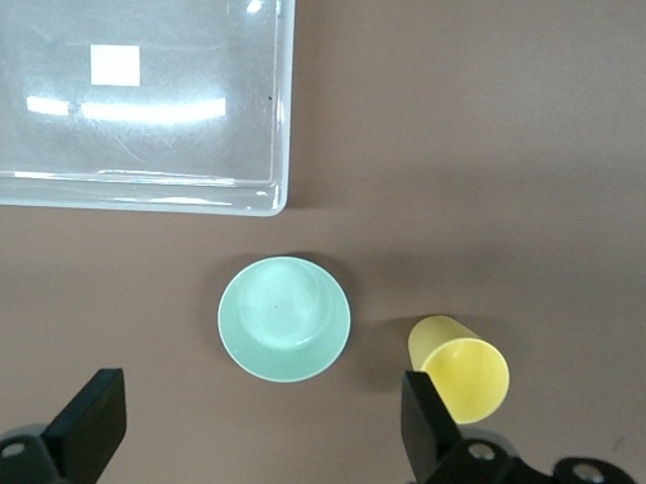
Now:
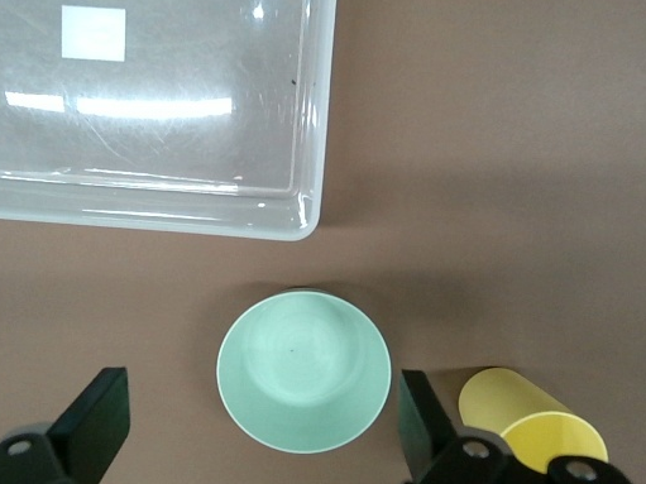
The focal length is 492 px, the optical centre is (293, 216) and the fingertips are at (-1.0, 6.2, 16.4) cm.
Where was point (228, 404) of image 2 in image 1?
[228, 347]
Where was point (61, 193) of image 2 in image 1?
[93, 189]
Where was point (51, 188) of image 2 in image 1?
[85, 185]
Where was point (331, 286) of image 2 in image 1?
[305, 254]
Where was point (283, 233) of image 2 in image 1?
[262, 211]
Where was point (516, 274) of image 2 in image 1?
[448, 243]
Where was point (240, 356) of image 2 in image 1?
[236, 312]
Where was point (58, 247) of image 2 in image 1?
[91, 230]
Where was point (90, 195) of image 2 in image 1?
[116, 189]
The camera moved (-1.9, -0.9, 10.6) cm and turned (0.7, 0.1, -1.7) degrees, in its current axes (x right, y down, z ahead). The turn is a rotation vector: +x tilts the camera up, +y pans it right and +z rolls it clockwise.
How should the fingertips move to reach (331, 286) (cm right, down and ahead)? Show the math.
In image 1: (305, 254)
Lens distortion: small
With the camera's turn undone = (305, 254) rotated by (-0.7, -0.1, 1.7) degrees = (303, 260)
Shift in x = 303 - 331 = -28 px
Pixels from centre = 303 - 293 = 10 px
Depth = (focal length * move right - pixels from centre * move ahead) / shift = (492 * (-1.9) - 10 * 10.6) / (-28) = (-934.8 - 106) / (-28) = -1040.8 / (-28) = 37.2 cm
Right of the camera = (x - centre x) * depth / focal length = (331 - 293) * 37.2 / 492 = 2.9 cm
Down from the camera = (y - centre y) * depth / focal length = (286 - 216) * 37.2 / 492 = 5.3 cm
Offset = (right, down, depth) - fingertips = (2.9, 5.3, 37.2) - (-1.0, 6.2, 16.4) = (3.9, -0.9, 20.8) cm
Between the fingers? no
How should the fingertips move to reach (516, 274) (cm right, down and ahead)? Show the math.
In image 1: (448, 243)
Lens distortion: small
With the camera's turn undone = (448, 243) rotated by (-0.7, -0.1, 1.7) degrees = (446, 254)
Shift in x = 446 - 516 = -70 px
Pixels from centre = 446 - 293 = 153 px
Depth = (focal length * move right - pixels from centre * move ahead) / shift = (492 * (-1.9) - 153 * 10.6) / (-70) = (-934.8 - 1621.8) / (-70) = -2556.6 / (-70) = 36.5 cm
Right of the camera = (x - centre x) * depth / focal length = (516 - 293) * 36.5 / 492 = 16.5 cm
Down from the camera = (y - centre y) * depth / focal length = (274 - 216) * 36.5 / 492 = 4.3 cm
Offset = (right, down, depth) - fingertips = (16.5, 4.3, 36.5) - (-1.0, 6.2, 16.4) = (17.5, -1.9, 20.1) cm
Between the fingers? no
